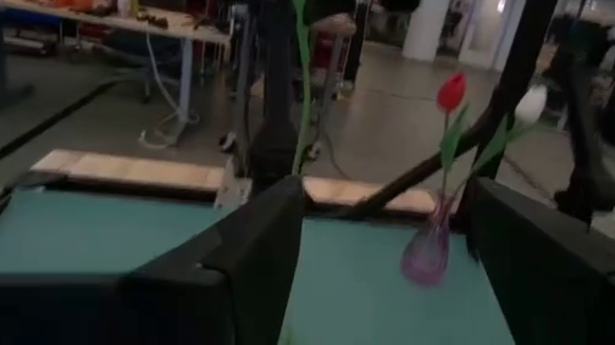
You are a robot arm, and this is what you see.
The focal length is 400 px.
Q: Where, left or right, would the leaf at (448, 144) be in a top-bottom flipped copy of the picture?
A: right
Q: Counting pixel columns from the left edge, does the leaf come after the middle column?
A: yes
